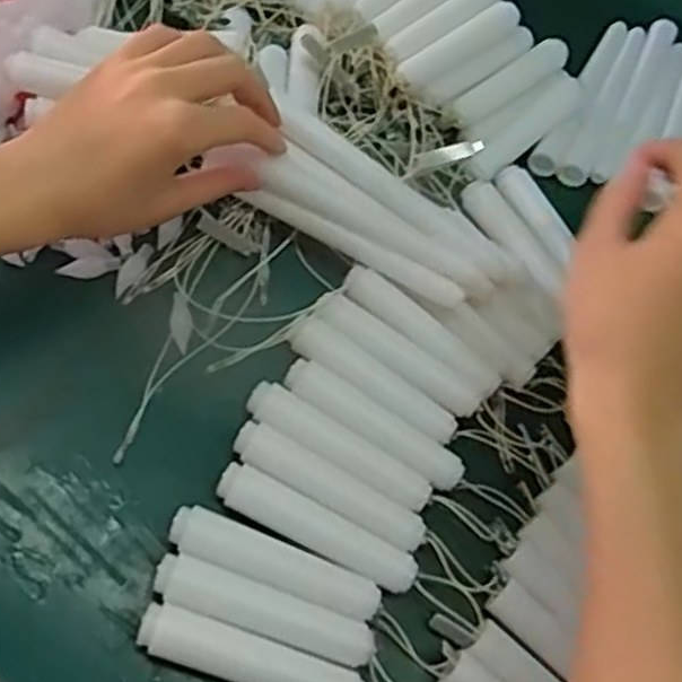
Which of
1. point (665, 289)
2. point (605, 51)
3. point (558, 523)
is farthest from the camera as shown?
point (605, 51)

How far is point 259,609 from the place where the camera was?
331mm

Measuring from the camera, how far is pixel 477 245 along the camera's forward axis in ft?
1.365

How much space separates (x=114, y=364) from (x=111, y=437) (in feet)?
0.123

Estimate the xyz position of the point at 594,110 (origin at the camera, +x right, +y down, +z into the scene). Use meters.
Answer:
(0.150, -0.139, 0.495)

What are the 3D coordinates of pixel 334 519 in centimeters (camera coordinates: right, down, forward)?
(-0.4, 7.5, 35.5)

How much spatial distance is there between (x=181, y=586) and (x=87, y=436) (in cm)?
8.2

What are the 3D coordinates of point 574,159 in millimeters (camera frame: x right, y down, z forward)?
(132, -105, 475)

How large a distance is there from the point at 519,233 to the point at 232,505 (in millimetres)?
226

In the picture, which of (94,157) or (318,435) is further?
(318,435)

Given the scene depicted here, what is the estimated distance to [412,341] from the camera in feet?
1.303

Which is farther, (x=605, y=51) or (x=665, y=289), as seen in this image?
(x=605, y=51)

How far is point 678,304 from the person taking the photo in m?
0.307

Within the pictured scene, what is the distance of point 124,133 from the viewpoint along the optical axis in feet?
1.100

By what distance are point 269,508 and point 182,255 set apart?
141 millimetres

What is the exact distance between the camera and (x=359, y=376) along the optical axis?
1.271 feet

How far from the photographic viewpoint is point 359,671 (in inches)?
13.07

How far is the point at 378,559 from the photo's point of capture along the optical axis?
0.351 m

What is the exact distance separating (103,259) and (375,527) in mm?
186

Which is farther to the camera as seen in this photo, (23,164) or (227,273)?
(227,273)

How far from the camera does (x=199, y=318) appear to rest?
399 millimetres

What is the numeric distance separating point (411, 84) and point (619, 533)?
262 mm

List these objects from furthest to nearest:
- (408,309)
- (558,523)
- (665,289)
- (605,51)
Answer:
(605,51)
(408,309)
(558,523)
(665,289)
